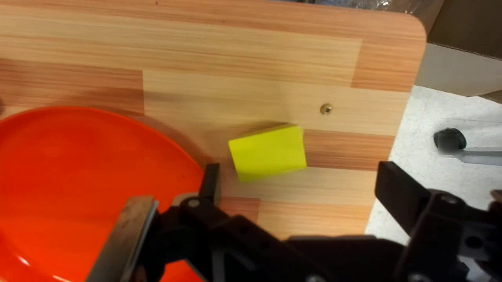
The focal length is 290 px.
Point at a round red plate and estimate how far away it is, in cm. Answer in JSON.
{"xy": [84, 159], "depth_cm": 19.2}
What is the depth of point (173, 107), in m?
0.183
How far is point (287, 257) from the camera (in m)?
0.077
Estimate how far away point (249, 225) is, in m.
0.093
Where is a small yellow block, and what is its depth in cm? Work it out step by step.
Location: (267, 152)
Endpoints: (233, 160), (303, 144)
Size in the image = √((303 − 233)² + (160 − 144)²) = 72 px
Actual size ≈ 4.6 cm
Distance = focal length × actual size ÷ size in the image = 290 × 4.6 ÷ 72 = 18.5 cm
